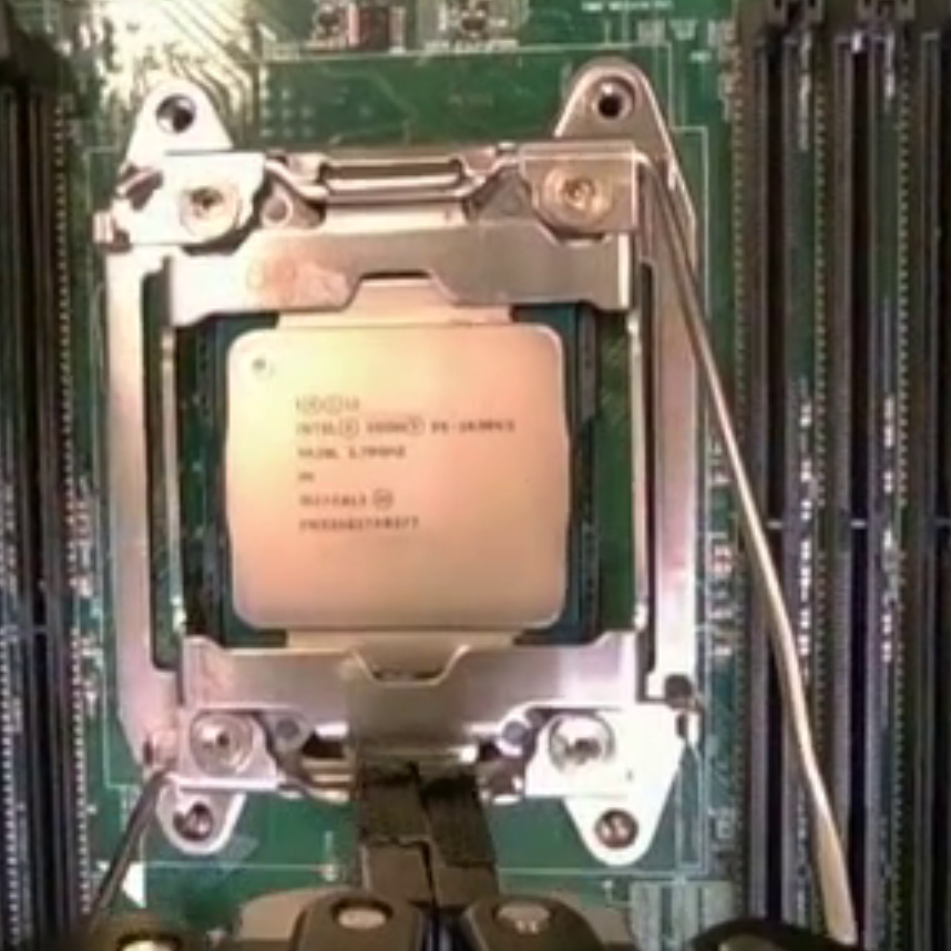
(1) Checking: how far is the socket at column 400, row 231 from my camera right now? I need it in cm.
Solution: 16.5 centimeters
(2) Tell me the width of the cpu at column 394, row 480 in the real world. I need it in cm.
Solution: 4.4 centimeters
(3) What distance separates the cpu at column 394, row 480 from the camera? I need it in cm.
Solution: 16.5 centimeters
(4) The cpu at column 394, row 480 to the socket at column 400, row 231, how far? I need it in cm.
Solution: 3.1 centimeters
